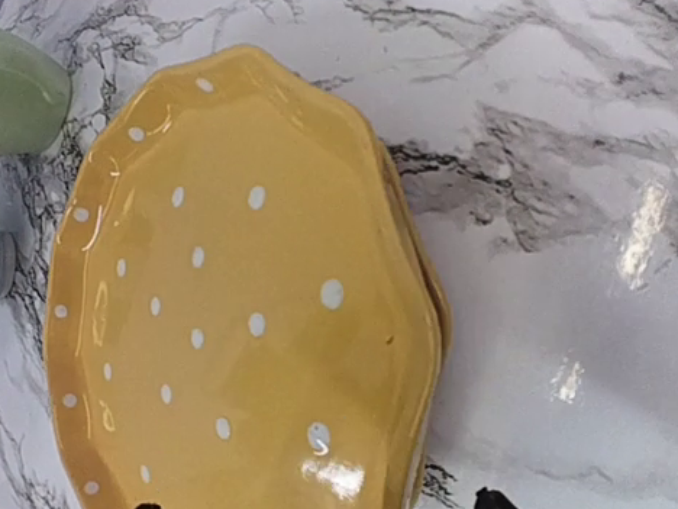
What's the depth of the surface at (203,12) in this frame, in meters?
0.218 m
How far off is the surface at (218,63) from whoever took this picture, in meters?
0.145 m
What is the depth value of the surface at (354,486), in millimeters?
122 mm
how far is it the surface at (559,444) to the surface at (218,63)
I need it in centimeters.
15.3 cm
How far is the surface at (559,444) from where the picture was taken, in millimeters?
127 mm
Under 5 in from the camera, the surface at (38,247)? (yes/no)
No
